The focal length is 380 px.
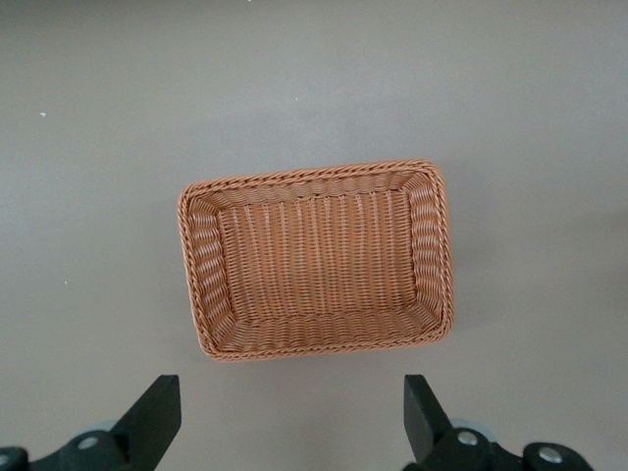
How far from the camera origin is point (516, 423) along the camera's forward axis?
1.905 ft

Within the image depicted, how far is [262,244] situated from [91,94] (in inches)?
12.52

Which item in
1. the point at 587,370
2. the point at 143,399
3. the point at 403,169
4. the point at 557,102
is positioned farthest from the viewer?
the point at 587,370

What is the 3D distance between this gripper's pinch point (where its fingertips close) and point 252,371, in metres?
0.443

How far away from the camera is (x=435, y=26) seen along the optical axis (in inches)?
20.06

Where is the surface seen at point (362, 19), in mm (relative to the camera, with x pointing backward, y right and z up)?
(-510, 61, 298)

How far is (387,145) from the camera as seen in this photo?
531 millimetres

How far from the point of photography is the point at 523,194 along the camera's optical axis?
1.762 feet

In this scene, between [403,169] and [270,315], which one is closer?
[403,169]

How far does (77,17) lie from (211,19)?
18.4cm

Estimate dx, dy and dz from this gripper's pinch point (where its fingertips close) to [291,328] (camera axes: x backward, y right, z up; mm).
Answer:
(-380, -26, -64)

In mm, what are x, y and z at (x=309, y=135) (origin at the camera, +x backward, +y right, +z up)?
(-531, -11, 145)

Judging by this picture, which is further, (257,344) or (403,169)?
(257,344)

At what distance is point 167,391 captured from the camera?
0.137 meters

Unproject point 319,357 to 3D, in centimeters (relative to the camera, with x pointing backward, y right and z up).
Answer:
(-57.2, 0.3, -17.7)

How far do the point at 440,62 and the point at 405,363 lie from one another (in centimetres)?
43.3

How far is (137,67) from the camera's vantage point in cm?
52.2

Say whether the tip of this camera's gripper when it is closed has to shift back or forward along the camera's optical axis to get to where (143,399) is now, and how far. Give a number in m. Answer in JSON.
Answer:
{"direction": "back", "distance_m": 0.036}

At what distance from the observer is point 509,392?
57.4 centimetres

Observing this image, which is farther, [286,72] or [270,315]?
[270,315]

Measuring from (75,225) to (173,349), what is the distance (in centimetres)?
23.3

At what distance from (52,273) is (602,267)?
31.93 inches

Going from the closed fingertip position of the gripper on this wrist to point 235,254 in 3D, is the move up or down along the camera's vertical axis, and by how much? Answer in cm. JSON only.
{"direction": "up", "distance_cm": 4.1}

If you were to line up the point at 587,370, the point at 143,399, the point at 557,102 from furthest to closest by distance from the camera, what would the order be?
the point at 587,370 → the point at 557,102 → the point at 143,399

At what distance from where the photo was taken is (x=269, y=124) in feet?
1.738

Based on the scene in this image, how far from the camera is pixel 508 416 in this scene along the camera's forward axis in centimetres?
57.9

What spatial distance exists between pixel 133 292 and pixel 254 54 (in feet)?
1.263
